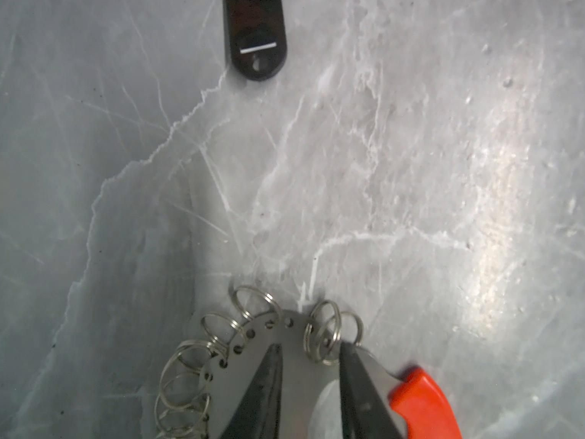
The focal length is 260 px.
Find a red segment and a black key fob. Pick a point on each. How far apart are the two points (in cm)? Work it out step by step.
Red segment: at (419, 403), depth ≈ 10.7 cm
Black key fob: at (254, 13), depth ≈ 9.8 cm
Offset across the image ≈ 16.0 cm
Depth offset = 10.7 - 9.8 = 0.9 cm
Total distance = sqrt(offset across the image^2 + depth offset^2) = sqrt(16.0^2 + 0.9^2) = 16.0 cm
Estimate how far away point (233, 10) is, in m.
0.100
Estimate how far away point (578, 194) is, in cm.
9.6
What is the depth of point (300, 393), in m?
0.115
